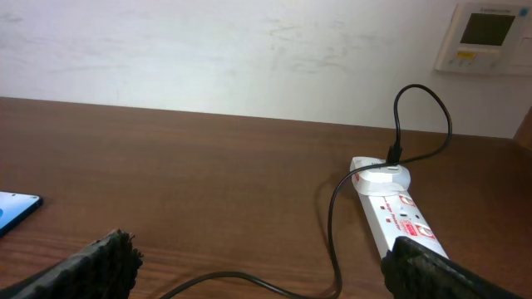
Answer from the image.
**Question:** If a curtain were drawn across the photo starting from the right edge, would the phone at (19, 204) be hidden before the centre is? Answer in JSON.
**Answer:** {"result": "no"}

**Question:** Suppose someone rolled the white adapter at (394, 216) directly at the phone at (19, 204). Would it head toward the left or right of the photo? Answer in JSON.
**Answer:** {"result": "left"}

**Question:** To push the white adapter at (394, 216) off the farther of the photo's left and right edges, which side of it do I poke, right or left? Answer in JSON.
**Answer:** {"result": "right"}

